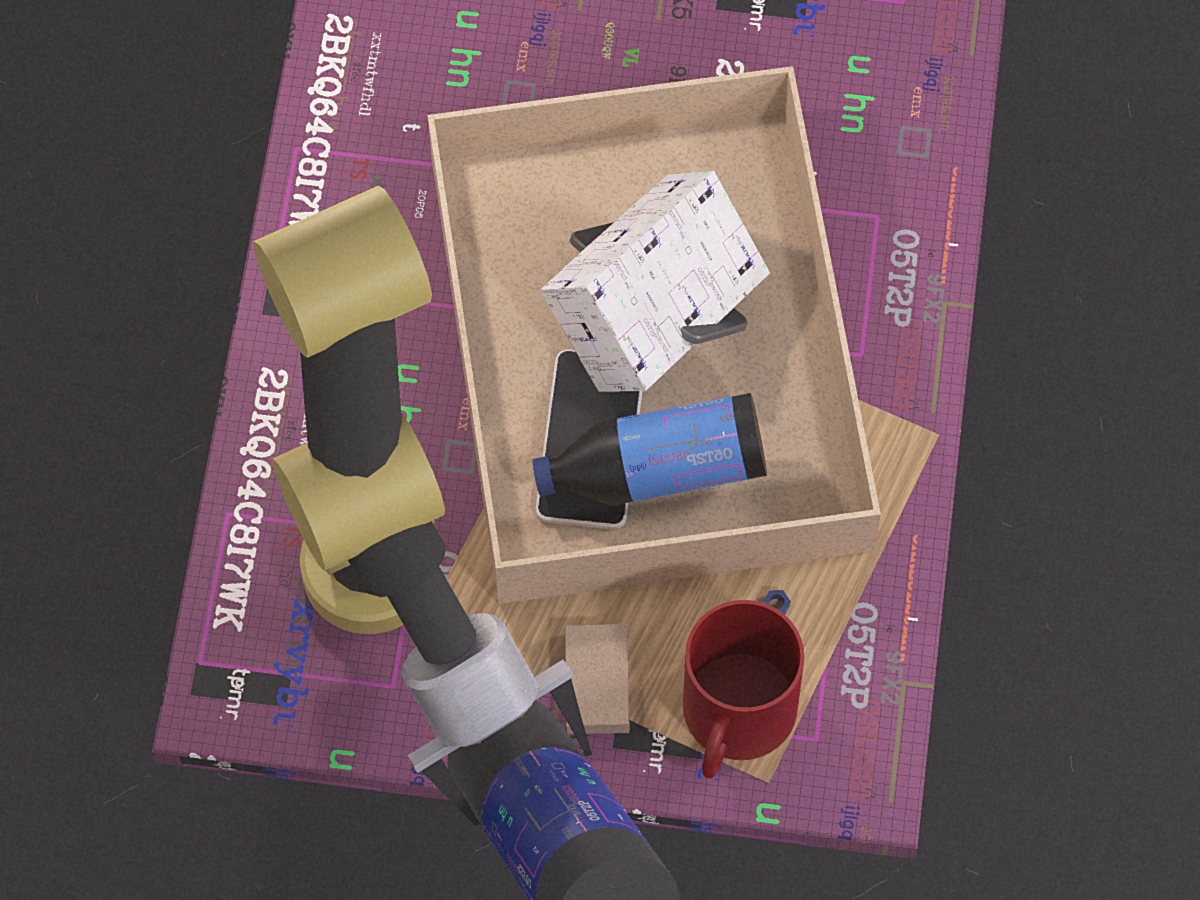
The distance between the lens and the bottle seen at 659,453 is 2.94 meters.
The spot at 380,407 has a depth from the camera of 2.44 meters.
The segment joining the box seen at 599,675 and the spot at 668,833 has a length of 0.65 meters.
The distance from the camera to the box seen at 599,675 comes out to 2.93 meters.
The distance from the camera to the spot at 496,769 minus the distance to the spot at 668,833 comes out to -0.92 meters.
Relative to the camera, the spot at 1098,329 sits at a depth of 3.76 meters.
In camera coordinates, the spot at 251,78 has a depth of 3.87 meters.
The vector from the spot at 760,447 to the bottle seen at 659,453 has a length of 0.08 meters.
